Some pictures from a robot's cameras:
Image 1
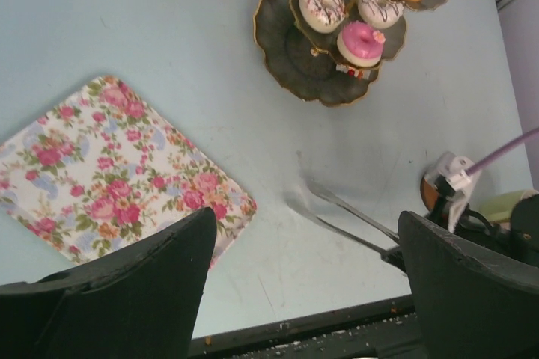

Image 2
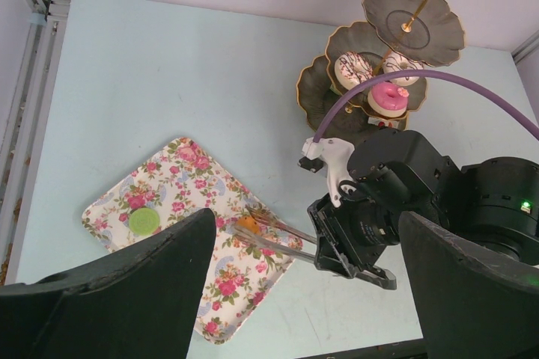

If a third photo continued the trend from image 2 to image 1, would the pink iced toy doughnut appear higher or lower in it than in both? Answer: Higher.
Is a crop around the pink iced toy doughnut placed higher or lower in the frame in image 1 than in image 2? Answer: Higher.
